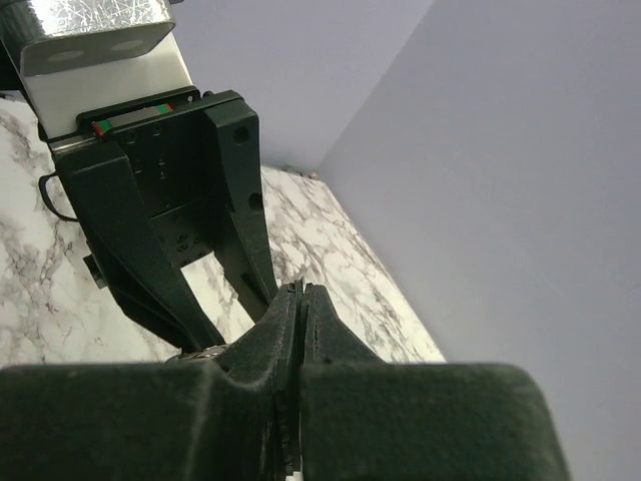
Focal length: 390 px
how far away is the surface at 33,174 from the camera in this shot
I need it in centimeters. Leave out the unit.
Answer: 48.5
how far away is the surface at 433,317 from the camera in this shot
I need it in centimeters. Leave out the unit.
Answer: 79.3
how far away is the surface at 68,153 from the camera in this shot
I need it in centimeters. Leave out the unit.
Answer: 13.8
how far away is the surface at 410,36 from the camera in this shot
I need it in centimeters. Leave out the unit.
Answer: 86.9
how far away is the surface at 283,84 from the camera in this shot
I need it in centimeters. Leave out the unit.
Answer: 81.4
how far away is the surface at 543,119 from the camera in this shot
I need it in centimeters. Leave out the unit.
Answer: 66.8
